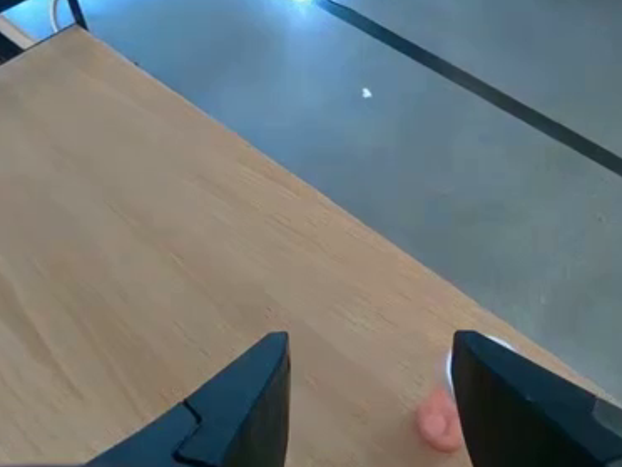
- Moving sideways, through which edge could the pink bottle at 438,422 leave the frame only after the longer trip: right or left?
A) left
B) right
- A
- To push the pink bottle at 438,422 off the nearer of the photo's left and right edges, which side of it do I poke, left or right?
A) right
B) left
- B
